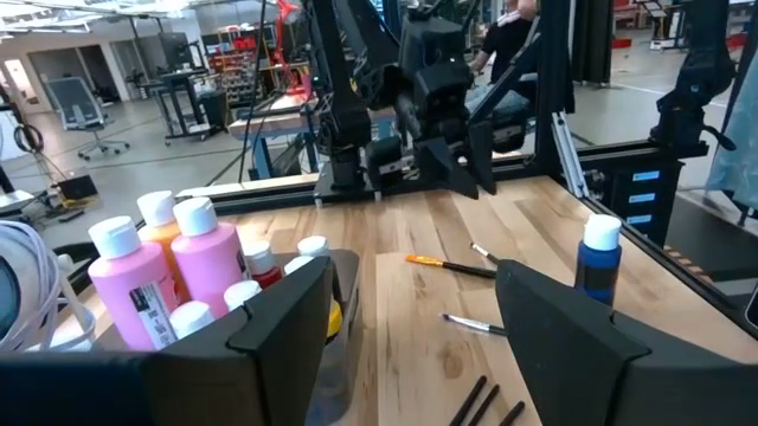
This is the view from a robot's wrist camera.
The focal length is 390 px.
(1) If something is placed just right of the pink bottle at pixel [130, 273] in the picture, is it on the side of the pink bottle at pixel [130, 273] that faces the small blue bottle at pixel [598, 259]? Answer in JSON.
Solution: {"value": "yes"}
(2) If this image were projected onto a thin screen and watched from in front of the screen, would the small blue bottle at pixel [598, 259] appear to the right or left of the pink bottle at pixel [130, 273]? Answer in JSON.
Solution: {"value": "right"}
